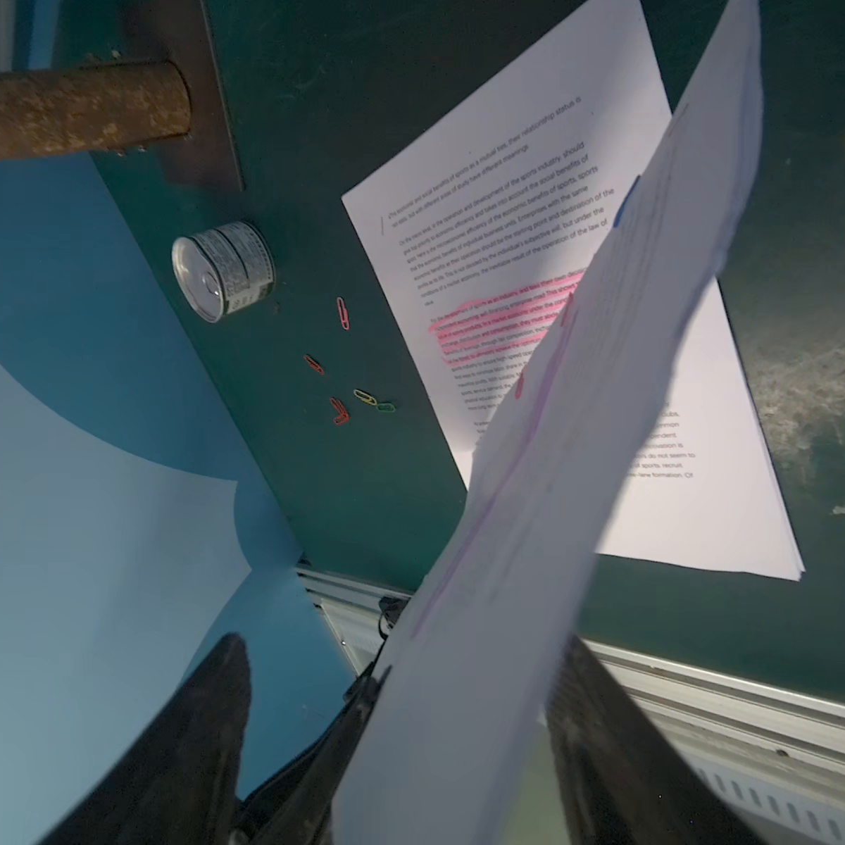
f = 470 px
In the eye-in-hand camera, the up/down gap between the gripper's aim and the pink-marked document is 5 cm up.
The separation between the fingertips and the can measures 39 cm.
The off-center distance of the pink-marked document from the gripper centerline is 7 cm to the right.
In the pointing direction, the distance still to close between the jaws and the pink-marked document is 23 cm.
